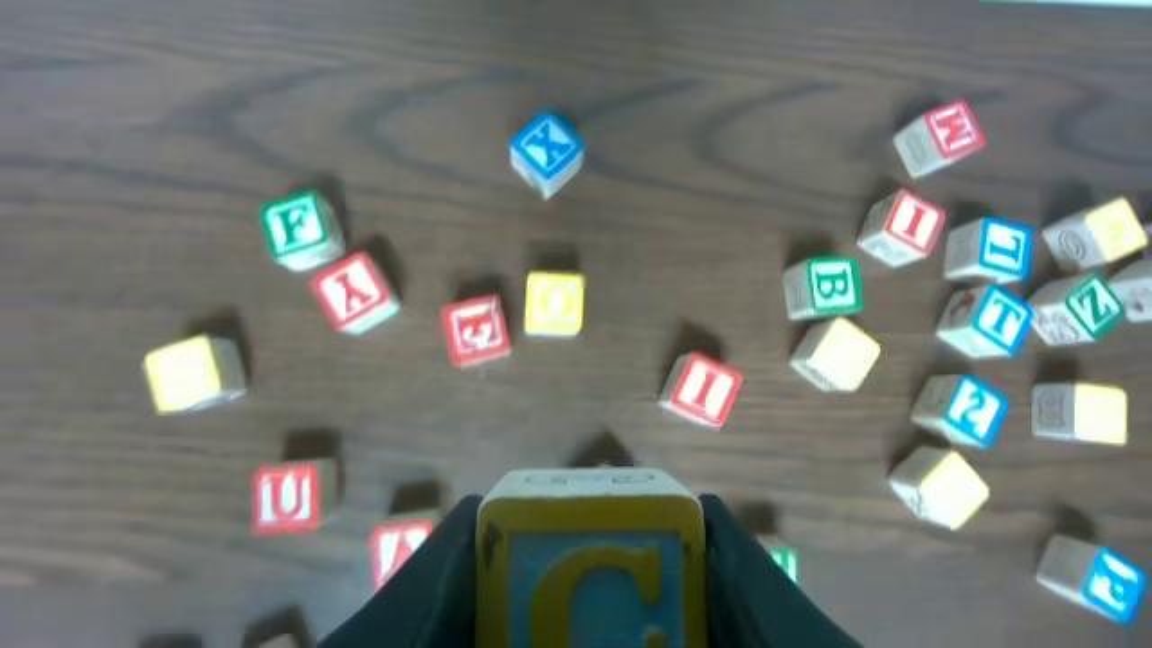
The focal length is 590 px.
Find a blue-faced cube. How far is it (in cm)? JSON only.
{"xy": [546, 144], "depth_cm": 31.6}
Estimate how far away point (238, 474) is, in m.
0.311
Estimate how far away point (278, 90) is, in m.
0.338
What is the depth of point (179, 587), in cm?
30.2
